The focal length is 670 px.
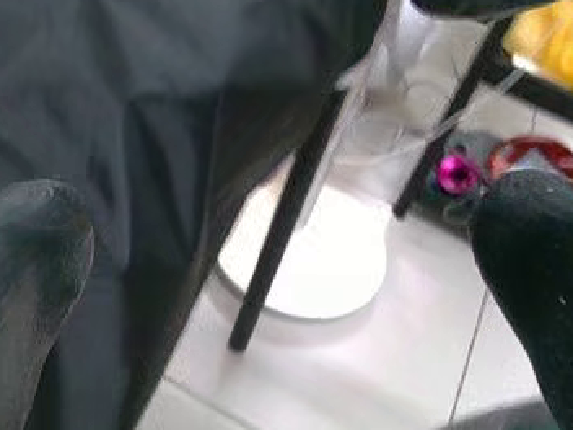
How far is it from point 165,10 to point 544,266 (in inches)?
9.34

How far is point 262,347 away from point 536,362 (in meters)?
1.027

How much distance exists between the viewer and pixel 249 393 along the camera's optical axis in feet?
3.392

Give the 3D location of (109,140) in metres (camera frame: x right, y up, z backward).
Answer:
(-0.061, 0.025, -0.221)

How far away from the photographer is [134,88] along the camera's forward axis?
0.797 feet

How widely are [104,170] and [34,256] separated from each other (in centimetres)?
14.0

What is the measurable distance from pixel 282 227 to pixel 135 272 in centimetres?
54.9

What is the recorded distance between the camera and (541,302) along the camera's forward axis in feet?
0.292

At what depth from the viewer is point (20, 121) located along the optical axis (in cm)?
21.1

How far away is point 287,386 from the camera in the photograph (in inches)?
41.61

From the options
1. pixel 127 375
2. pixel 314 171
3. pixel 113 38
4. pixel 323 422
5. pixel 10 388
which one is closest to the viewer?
pixel 10 388

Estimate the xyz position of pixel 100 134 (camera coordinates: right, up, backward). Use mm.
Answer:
(-64, 28, -221)

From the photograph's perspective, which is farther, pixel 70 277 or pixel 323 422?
pixel 323 422

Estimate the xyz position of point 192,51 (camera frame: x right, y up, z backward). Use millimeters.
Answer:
(-40, 70, -275)

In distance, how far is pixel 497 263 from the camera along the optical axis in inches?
3.93

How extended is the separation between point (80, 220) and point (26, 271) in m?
0.020

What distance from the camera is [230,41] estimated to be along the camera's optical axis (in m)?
0.294

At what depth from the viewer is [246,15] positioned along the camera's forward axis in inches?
12.25

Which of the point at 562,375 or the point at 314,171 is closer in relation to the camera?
the point at 562,375

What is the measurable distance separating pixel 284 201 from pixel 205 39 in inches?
17.62

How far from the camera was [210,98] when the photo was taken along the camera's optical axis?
10.48 inches

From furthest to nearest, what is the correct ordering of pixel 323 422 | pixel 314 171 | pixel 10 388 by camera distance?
pixel 323 422, pixel 314 171, pixel 10 388

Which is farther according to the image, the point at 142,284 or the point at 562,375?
the point at 142,284
